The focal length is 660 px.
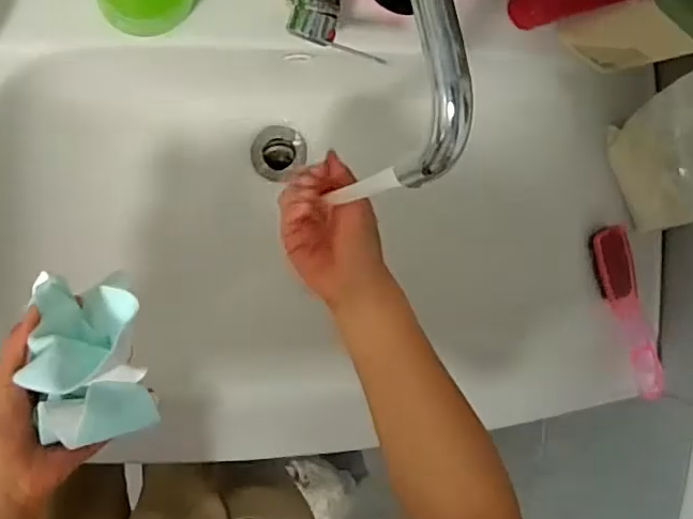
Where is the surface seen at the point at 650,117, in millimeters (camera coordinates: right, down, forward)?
(317, -135, 615)

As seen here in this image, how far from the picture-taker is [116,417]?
0.426 metres

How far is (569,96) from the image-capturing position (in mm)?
626

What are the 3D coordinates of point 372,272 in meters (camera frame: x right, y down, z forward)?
(0.020, 0.010, 0.516)

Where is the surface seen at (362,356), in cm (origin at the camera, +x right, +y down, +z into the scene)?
(1.3, 7.3, 49.6)

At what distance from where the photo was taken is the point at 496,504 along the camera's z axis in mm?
424

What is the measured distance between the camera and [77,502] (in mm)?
626

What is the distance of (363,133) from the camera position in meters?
0.737

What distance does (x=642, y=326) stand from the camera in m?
0.652

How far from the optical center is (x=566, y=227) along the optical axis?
650 mm

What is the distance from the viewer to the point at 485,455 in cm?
44.6

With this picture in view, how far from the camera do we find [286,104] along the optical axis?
27.61 inches
